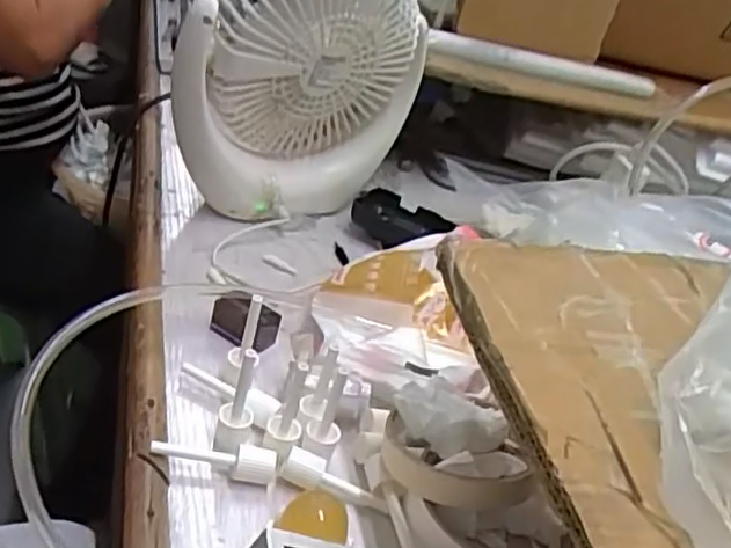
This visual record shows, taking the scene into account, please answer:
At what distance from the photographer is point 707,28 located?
83.4 cm

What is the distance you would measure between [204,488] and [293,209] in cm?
29.6

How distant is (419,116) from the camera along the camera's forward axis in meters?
0.863

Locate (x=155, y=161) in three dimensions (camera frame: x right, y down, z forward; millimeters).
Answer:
(-181, -97, 648)

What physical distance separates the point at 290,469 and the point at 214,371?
8.7 cm

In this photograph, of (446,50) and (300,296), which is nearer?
(300,296)

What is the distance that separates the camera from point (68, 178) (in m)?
0.932

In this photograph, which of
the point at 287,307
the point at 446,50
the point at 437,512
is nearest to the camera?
the point at 437,512

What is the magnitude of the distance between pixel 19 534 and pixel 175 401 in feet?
0.361

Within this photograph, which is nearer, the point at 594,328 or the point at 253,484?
the point at 594,328

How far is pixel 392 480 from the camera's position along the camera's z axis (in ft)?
1.294

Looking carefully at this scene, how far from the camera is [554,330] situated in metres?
0.332

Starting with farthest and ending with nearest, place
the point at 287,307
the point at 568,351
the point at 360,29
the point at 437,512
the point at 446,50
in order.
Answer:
the point at 446,50 > the point at 360,29 > the point at 287,307 > the point at 437,512 > the point at 568,351

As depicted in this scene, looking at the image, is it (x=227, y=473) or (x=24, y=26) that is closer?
(x=227, y=473)

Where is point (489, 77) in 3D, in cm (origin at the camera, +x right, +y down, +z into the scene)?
(10.5, -16.9, 68.9)

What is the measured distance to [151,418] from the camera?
15.56 inches

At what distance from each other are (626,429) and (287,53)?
0.366 m

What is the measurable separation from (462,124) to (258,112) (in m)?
0.345

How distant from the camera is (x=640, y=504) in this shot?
0.254 metres

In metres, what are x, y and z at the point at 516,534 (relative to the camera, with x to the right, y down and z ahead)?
(0.080, 0.140, 0.408)

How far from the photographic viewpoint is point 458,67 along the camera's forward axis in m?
0.679

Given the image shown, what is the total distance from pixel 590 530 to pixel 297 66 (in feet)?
1.344

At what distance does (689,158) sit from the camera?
81.3 centimetres
